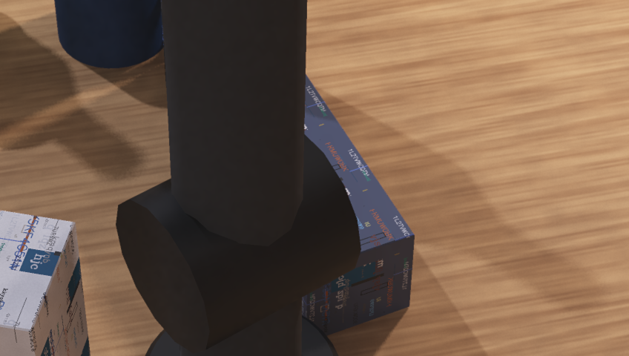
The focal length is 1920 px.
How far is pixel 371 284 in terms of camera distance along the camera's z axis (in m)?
1.182

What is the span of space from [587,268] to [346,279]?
17.3cm

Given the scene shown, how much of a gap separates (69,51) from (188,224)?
1.352 ft

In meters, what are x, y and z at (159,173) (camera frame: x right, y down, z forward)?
(-0.105, -0.003, 1.295)

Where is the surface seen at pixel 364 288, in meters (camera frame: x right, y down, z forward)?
(0.031, 0.068, 1.181)

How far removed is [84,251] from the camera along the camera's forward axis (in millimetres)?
1245

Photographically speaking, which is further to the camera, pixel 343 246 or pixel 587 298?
pixel 587 298

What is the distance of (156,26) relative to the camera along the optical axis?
1.360 m

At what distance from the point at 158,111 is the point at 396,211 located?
0.767ft

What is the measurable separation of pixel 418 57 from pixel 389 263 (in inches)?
9.79

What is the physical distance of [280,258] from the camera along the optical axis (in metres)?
1.009

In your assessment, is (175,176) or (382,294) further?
(382,294)

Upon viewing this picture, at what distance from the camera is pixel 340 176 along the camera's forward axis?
1.200 meters

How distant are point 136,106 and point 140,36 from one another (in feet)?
0.169

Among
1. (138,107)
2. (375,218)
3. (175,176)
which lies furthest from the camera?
(138,107)

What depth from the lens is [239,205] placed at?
97.7 cm

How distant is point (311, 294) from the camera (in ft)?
3.811

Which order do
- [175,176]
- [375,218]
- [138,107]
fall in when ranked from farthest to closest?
[138,107]
[375,218]
[175,176]

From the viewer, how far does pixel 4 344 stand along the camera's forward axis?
3.047 feet

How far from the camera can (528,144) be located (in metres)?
1.319

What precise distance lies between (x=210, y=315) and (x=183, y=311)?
2.9cm

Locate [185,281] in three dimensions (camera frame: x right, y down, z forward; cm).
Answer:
(-6.7, 5.4, 99.9)
